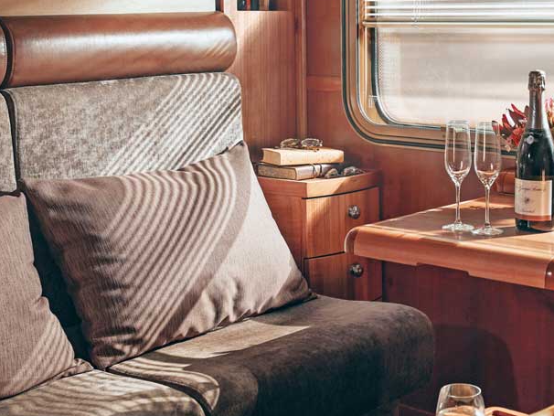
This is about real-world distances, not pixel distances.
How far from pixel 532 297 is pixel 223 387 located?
1.27 metres

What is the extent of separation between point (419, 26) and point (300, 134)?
2.14ft

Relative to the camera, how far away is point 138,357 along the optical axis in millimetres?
2723

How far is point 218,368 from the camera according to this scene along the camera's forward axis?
2.58 meters

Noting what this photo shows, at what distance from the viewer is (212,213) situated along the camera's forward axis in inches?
116

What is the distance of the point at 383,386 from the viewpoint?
2.84m

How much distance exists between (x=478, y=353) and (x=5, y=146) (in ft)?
5.55

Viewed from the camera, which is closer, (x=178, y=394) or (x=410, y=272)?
(x=178, y=394)

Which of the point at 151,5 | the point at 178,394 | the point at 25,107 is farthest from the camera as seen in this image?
the point at 151,5

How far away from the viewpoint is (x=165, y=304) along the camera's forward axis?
276 centimetres

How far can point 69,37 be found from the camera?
3.04 meters

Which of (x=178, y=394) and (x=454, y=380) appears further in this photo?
(x=454, y=380)

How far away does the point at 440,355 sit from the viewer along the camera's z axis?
3622 millimetres

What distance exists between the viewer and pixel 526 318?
3357 mm

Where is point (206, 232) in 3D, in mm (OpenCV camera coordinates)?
(-195, 67, 2905)

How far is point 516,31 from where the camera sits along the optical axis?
3335mm

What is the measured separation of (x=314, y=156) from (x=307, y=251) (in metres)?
0.34

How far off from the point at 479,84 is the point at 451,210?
57cm

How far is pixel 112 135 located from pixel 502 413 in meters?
1.41

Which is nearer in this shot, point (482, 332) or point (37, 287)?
point (37, 287)

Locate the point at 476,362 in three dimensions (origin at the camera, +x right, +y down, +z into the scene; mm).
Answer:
(676, 521, 3520)

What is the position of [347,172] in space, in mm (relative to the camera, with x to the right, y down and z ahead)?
(251, -126, 3660)

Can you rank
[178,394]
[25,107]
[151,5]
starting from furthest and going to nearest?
[151,5]
[25,107]
[178,394]
